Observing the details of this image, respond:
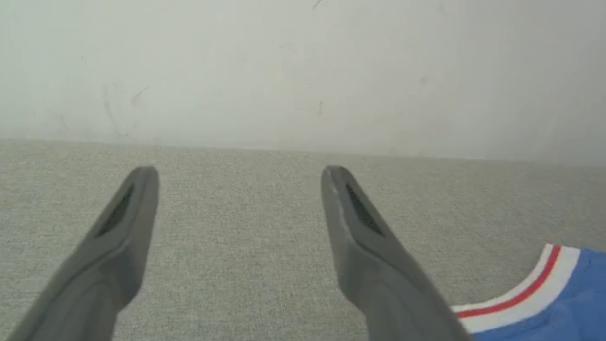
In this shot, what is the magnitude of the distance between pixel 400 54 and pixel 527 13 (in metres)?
0.158

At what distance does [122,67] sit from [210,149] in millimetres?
174

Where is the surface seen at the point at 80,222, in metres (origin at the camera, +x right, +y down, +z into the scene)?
(-0.147, 0.035, 0.272)

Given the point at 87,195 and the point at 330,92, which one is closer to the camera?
the point at 87,195

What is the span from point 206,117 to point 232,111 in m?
0.033

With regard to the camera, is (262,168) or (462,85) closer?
(262,168)

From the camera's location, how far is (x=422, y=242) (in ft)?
1.025

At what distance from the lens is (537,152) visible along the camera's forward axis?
25.46 inches

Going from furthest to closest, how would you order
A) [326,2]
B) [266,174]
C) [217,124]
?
1. [217,124]
2. [326,2]
3. [266,174]

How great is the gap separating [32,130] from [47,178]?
23.4 cm

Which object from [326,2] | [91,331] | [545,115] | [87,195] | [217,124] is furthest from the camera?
[545,115]

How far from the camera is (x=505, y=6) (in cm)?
50.5

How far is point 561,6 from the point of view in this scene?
51.8 cm

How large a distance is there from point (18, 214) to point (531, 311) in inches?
12.74

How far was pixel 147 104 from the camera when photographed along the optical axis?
50.0 cm

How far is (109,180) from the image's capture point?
12.65 inches

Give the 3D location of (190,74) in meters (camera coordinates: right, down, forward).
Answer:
(-0.134, -0.112, 0.487)

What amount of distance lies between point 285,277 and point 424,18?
1.218 ft

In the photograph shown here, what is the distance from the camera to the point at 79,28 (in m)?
0.433

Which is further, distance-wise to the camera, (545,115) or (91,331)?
(545,115)

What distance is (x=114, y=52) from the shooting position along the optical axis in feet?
1.494

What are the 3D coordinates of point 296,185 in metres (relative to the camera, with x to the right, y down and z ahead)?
(-0.006, 0.013, 0.358)

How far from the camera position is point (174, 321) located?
22.1cm
